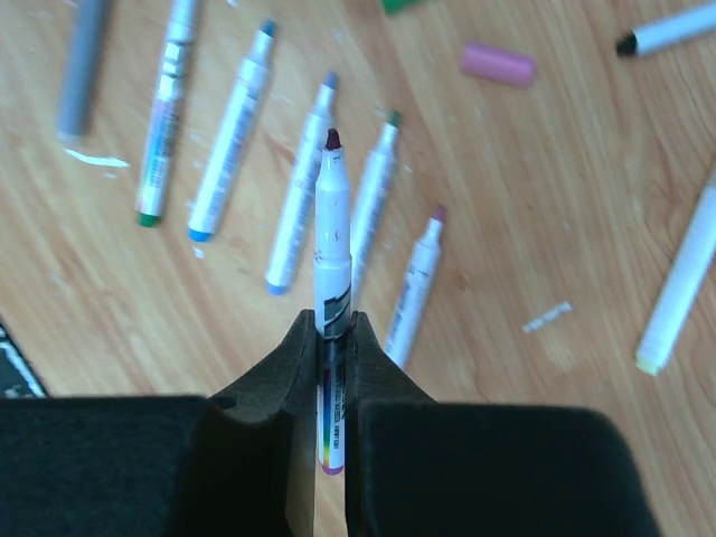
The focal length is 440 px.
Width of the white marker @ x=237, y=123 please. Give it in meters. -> 0.013m
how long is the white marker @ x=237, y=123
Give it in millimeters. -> 111mm
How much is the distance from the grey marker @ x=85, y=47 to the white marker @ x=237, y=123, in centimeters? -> 8.1cm
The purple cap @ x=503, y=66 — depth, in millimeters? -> 188mm
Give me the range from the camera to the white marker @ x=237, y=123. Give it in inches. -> 8.1in
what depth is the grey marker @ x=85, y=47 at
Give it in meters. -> 0.205m
